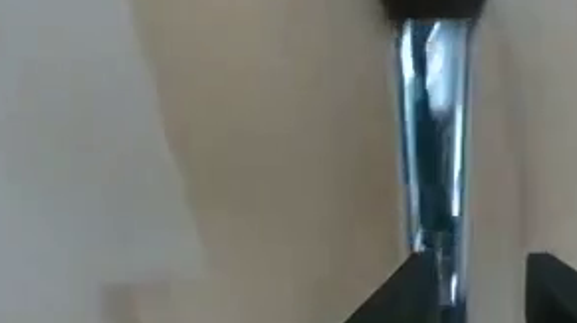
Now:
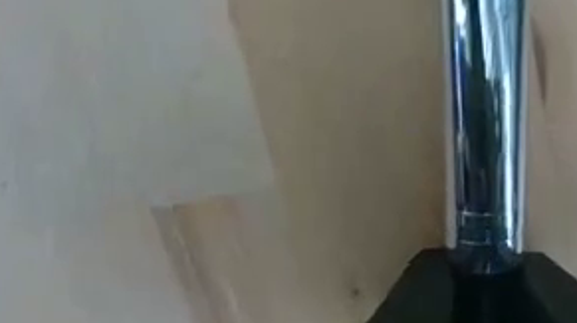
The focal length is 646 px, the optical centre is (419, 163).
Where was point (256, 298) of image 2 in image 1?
out of view
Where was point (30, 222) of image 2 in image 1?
out of view
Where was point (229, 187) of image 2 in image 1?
[163, 271]
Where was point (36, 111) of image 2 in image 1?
out of view
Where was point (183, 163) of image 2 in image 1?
[124, 251]
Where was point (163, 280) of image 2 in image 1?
out of view
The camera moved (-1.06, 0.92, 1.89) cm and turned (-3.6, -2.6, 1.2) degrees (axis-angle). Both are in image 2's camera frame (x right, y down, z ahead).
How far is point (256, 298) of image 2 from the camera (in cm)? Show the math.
Match in image 1: out of view, so can't triangulate
Depth ≈ 10.2 cm
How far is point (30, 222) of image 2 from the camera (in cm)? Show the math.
Match in image 1: out of view, so can't triangulate
Depth ≈ 9.5 cm
